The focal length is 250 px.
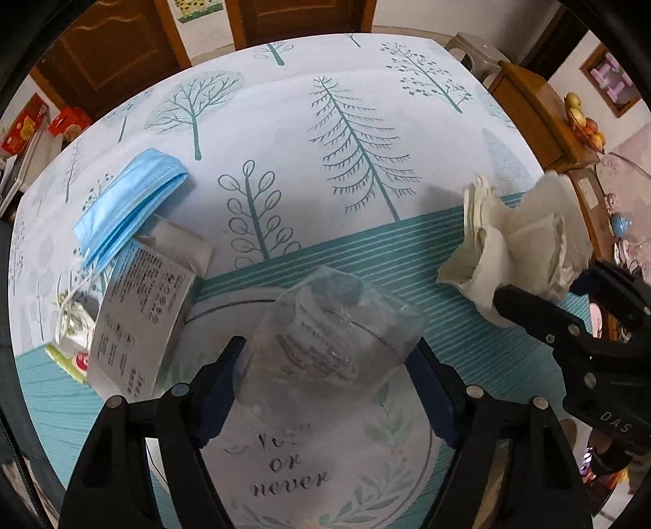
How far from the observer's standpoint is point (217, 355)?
120mm

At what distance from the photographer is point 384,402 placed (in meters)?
0.116

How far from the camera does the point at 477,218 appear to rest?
0.112 meters

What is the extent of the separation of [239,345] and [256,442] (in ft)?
0.193

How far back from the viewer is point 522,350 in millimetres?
128

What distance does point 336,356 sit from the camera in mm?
91

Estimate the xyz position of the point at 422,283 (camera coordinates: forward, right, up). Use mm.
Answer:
(132, 55, -5)

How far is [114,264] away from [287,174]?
11.9cm

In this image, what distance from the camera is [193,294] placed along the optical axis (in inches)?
4.63

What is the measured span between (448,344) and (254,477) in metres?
0.135

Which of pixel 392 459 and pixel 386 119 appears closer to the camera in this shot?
pixel 392 459

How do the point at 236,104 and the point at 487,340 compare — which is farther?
the point at 236,104

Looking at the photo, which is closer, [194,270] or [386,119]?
[194,270]

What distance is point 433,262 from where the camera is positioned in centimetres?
13.5

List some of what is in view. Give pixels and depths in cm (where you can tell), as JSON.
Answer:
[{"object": "round printed mat", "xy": [305, 468], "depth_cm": 10.7}, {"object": "printed white packet", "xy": [138, 326], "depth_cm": 10.2}, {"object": "small green wrapper", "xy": [67, 352]}, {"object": "crumpled clear plastic wrapper", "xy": [334, 326]}, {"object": "blue face mask", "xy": [130, 208], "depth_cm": 10.2}, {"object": "tissue", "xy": [517, 240]}]

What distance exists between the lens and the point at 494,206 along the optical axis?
11.4 cm

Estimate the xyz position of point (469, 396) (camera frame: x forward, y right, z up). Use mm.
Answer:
(67, 49, -41)

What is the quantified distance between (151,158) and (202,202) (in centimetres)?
4.9
